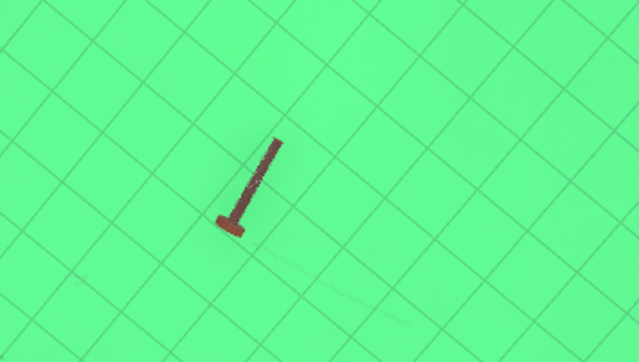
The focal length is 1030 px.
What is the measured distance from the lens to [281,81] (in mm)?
242

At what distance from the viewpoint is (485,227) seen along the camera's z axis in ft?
0.817

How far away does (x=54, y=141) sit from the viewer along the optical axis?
0.239m

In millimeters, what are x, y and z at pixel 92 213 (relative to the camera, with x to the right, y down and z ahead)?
(-54, 8, 242)

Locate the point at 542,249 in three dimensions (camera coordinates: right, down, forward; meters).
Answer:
(0.052, 0.016, 0.250)

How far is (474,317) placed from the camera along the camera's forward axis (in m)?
0.251

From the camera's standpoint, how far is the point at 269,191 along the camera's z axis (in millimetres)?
244

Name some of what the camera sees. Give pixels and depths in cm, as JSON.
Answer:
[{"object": "bolt", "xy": [249, 193], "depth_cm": 23.9}]

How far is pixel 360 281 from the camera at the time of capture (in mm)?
248

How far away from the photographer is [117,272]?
244 mm

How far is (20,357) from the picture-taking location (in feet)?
0.803
